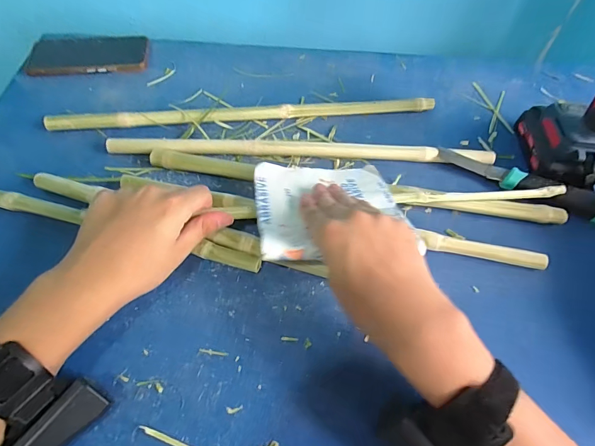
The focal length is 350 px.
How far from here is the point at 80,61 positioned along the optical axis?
21.00 inches

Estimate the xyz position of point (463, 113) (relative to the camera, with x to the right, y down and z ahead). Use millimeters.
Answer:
(238, -157, 503)

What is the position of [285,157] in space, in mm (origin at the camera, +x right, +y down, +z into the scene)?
(-15, -82, 435)

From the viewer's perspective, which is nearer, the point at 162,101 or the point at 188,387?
the point at 188,387

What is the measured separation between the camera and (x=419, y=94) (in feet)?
1.727

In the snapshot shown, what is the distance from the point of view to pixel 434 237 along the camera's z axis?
0.366m

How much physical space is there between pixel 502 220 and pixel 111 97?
52.7 cm

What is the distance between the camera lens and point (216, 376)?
297mm

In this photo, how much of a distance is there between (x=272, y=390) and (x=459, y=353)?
0.153 meters

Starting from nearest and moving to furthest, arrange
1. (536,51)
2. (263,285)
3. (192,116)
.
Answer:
(263,285) < (192,116) < (536,51)

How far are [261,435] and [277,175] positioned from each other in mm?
243

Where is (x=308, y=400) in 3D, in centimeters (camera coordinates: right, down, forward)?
(0.9, 14.7, 29.2)

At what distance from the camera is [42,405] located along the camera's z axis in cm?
24.5

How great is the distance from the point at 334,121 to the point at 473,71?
0.276 m

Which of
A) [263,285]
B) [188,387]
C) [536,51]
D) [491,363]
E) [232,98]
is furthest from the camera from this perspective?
[536,51]

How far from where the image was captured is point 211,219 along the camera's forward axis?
1.100 ft

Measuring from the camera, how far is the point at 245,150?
426 millimetres

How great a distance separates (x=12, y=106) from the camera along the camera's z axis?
457 millimetres

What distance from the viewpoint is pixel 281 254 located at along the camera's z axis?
290 millimetres

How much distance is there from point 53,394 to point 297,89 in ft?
1.466

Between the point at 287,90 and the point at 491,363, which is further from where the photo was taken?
the point at 287,90

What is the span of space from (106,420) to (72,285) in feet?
0.364

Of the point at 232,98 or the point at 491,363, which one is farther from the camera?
the point at 232,98
